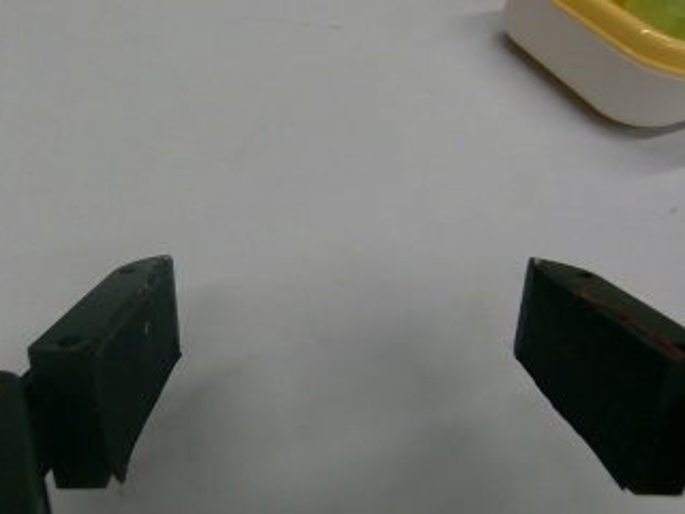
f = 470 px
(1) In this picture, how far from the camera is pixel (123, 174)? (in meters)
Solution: 0.193
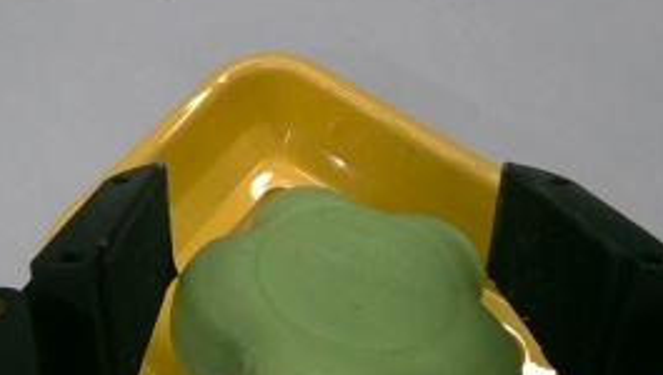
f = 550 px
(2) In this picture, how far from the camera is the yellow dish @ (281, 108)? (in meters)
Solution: 0.153
